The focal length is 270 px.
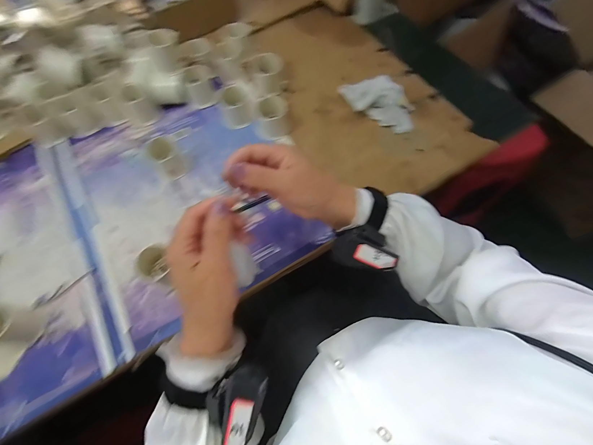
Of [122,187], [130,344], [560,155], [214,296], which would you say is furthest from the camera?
[560,155]

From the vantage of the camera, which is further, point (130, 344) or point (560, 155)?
point (560, 155)

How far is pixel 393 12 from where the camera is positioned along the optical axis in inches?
24.30

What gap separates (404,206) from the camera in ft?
1.03

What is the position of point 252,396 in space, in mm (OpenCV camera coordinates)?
(-37, 147, 225)

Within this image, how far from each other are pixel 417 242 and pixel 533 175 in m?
1.09

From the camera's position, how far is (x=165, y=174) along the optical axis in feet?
1.48

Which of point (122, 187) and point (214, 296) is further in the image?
point (122, 187)

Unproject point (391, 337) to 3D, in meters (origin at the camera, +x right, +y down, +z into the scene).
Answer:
(0.094, 0.113, 0.262)

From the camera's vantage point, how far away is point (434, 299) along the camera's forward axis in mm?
341

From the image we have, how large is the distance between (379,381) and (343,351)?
0.166ft

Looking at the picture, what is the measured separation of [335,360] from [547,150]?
110.4 centimetres

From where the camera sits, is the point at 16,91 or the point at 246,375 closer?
the point at 246,375

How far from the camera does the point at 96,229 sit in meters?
0.43

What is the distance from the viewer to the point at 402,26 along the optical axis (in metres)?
0.60

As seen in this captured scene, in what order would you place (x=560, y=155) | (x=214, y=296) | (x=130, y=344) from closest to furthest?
(x=214, y=296) → (x=130, y=344) → (x=560, y=155)

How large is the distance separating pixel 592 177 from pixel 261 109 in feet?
3.89

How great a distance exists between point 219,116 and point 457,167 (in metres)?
0.43

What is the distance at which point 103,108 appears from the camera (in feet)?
1.61

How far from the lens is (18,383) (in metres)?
0.35

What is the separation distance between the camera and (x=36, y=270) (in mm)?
398

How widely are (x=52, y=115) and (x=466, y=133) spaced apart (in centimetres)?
72.3

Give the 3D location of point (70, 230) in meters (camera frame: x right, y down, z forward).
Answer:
(-0.360, 0.014, 0.426)
